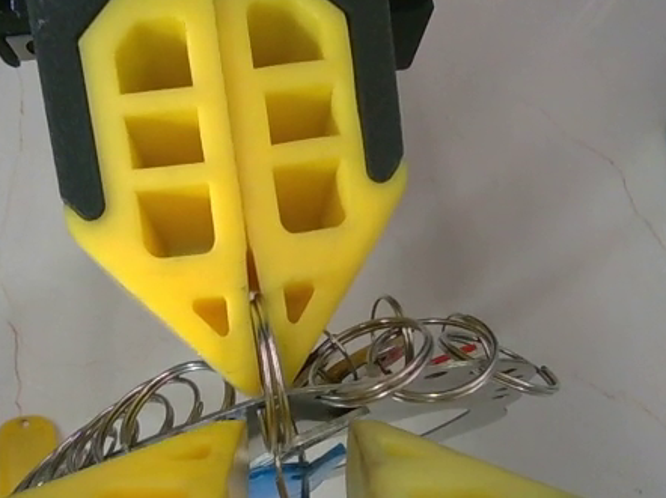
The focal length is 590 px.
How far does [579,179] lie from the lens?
37.4cm

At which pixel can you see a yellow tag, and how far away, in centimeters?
[24, 453], 22.5 centimeters

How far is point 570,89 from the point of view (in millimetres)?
414

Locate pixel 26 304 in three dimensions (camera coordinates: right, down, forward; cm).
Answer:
(-13.6, 2.5, 25.4)

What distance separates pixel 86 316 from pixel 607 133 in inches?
13.47

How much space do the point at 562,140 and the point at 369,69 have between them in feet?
1.09

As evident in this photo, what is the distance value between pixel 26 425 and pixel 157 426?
5.2 cm

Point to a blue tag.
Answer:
(264,488)

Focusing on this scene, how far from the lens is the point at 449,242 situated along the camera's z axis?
0.33m

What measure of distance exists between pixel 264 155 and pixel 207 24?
0.02 meters

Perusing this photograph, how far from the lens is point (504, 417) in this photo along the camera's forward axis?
0.938 ft

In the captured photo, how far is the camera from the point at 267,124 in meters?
0.09

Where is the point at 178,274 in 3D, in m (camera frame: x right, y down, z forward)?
(-0.023, 0.004, 0.085)

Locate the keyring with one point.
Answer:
(281, 408)

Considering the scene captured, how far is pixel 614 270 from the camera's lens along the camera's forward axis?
13.65 inches

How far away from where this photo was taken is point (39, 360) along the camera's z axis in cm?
24.4

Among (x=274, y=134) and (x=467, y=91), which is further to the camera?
(x=467, y=91)

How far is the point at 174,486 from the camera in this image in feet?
0.23

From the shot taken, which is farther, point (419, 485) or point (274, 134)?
point (274, 134)

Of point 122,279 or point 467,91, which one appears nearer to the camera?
point 122,279
